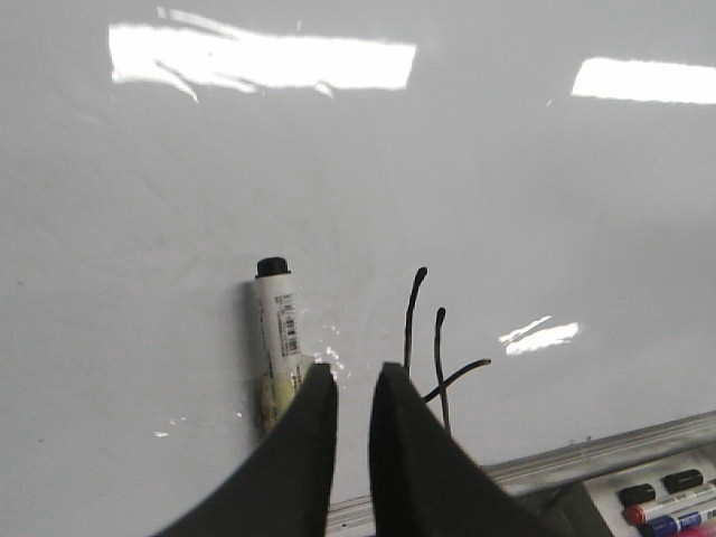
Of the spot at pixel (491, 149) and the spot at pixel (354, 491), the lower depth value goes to the spot at pixel (354, 491).
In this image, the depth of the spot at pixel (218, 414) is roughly 9.6 inches.
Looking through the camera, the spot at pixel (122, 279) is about 9.1 inches away.
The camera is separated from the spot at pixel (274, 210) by 10.2 inches.
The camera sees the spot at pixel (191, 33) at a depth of 9.7 inches.
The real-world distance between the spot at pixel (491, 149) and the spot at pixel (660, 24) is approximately 6.9 inches.
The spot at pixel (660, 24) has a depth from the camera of 15.0 inches.
